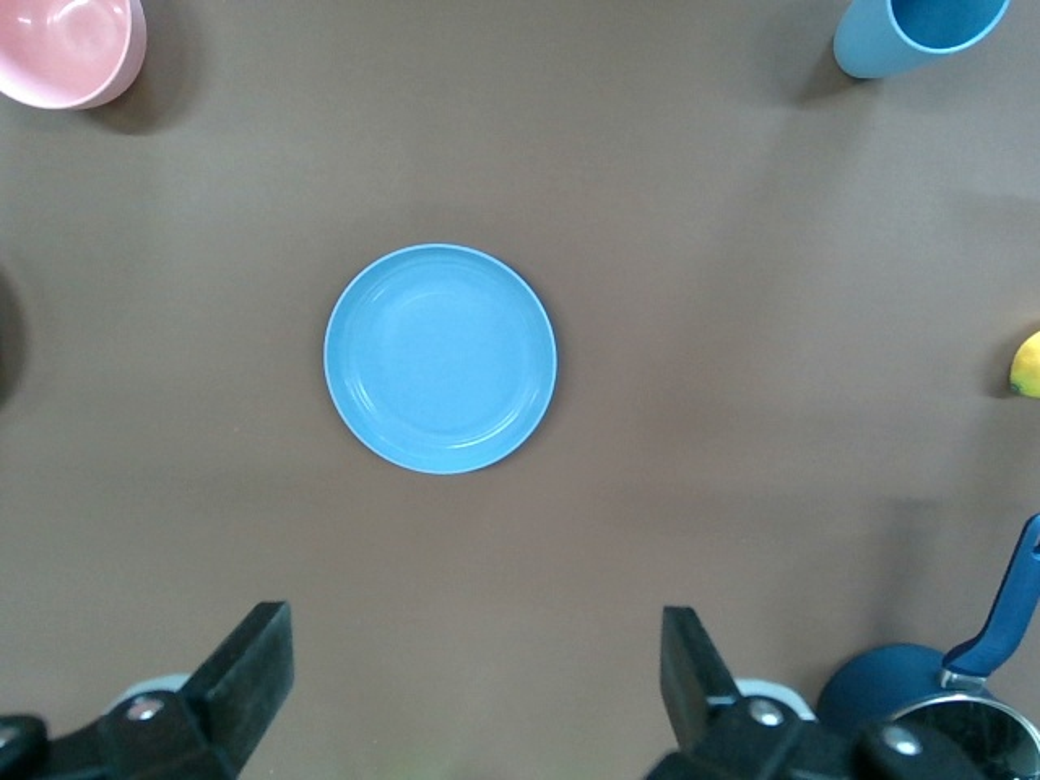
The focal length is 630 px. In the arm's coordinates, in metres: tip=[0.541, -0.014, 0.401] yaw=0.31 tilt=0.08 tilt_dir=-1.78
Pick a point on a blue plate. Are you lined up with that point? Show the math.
Blue plate: pixel (442, 358)
Spot straight below the gripper: (524, 378)
Offset right in the picture ≈ -0.072 m
Offset up in the picture ≈ 0.019 m
Picture right, in the arm's axes = (cos(yaw), sin(yaw)) = (cos(0.31), sin(0.31)) = (0.952, 0.305)
Picture up, in the arm's axes = (-sin(yaw), cos(yaw)) = (-0.305, 0.952)
Move = offset right × picture right + offset up × picture up = -0.072 × (0.952, 0.305) + 0.019 × (-0.305, 0.952) = (-0.074, -0.004) m
New position = tip + move = (0.541, -0.014) + (-0.074, -0.004) = (0.467, -0.018) m
Length of the move = √((-0.074)² + (-0.004)²) = 0.074 m
Lined up (within 0.02 m)? 0.074 ≥ 0.02, so no
